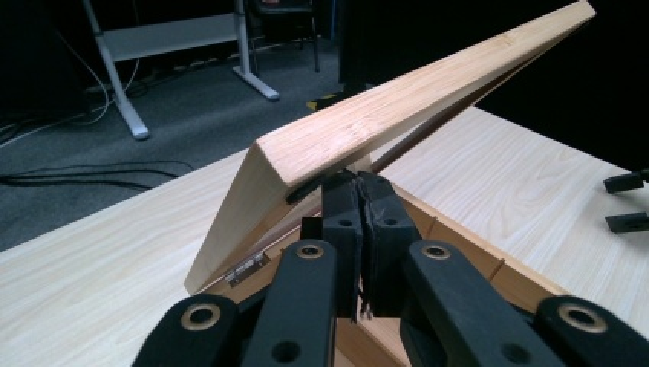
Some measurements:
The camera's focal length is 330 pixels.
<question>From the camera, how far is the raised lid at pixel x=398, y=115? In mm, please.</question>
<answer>The camera is 94 mm from the raised lid at pixel x=398, y=115.</answer>
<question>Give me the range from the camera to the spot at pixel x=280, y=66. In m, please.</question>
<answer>Around 2.410 m.</answer>
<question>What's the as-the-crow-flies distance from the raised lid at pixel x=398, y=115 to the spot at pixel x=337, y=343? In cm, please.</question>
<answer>25.2 cm or so.</answer>
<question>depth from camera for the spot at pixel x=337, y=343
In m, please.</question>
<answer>It's roughly 0.289 m from the lens.</answer>
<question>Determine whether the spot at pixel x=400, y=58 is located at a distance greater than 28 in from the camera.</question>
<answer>Yes.</answer>
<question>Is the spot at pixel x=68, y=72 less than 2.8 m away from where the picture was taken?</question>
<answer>Yes.</answer>
